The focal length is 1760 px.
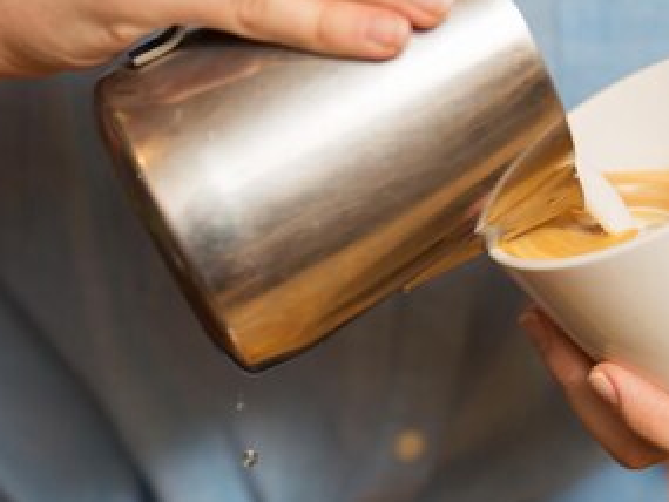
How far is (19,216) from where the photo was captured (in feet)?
2.73

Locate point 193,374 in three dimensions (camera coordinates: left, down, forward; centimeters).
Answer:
(7, 6, 85)

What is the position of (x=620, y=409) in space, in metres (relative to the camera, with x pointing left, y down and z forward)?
(-0.11, 0.06, 0.67)

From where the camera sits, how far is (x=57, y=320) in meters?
0.84

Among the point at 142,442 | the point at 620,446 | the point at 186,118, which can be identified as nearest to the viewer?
the point at 186,118

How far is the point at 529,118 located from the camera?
614 mm

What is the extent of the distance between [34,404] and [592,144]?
31 centimetres

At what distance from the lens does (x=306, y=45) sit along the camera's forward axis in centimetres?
58

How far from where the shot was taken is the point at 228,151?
0.59m

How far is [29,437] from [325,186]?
0.33 meters

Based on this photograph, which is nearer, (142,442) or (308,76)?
(308,76)

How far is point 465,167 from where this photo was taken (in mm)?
621

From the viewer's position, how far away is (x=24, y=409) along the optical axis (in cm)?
88

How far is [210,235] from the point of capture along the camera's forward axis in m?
0.59

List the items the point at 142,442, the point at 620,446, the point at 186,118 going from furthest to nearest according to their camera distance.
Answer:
the point at 142,442 > the point at 620,446 > the point at 186,118

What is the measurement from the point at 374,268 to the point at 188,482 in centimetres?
26

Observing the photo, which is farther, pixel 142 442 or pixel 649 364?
pixel 142 442

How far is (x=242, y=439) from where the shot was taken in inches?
33.8

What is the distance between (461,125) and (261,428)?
0.30 meters

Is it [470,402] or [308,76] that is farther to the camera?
[470,402]

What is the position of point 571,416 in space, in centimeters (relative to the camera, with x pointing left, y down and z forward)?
(-12, 9, 91)

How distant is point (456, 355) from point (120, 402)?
166 mm

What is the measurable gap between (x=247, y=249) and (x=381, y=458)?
0.98 feet
